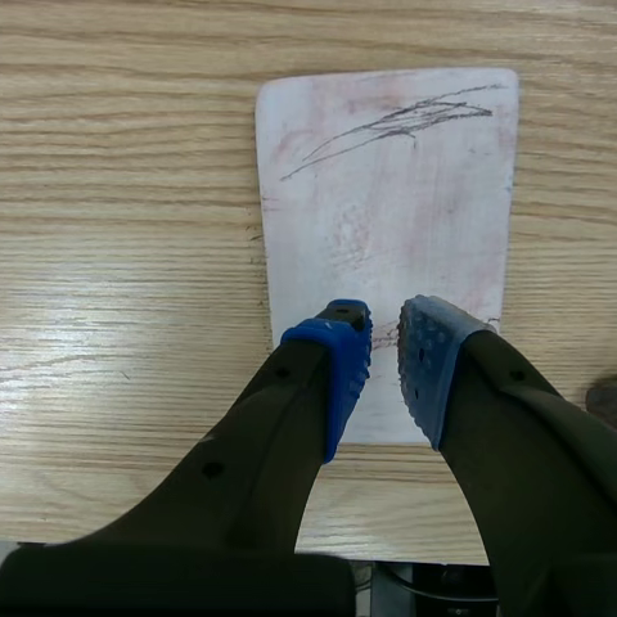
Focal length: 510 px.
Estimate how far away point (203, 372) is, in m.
0.15
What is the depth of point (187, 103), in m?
0.12
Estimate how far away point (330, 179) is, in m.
0.11
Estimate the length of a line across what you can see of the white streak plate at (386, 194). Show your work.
Actual size ≈ 9.4 cm
Opposite edges: (386, 72), (386, 442)
Apparent size = 442 − 72 = 370 px
